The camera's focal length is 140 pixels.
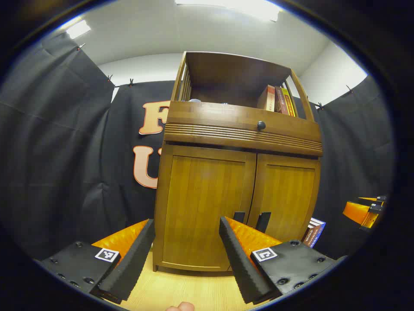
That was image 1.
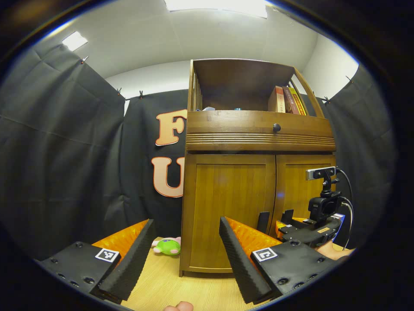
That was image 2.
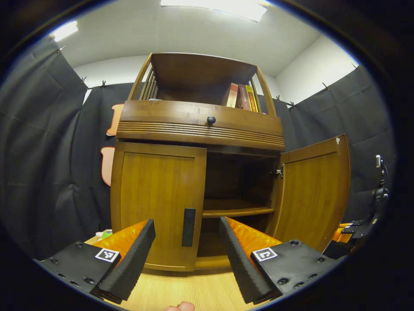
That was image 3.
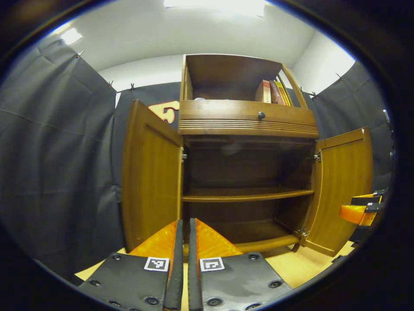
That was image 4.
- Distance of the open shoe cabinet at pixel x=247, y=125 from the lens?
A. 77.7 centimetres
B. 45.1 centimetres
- B
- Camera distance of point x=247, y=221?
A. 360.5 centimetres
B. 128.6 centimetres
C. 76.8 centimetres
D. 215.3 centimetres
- C
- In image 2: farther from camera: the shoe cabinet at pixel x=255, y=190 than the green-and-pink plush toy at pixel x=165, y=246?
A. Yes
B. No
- B
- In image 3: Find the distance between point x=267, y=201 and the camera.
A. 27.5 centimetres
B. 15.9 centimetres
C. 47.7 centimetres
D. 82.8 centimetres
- C
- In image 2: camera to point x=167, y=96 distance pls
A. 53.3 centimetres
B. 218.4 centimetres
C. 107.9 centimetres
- C
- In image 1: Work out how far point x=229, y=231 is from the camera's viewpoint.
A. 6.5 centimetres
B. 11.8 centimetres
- B
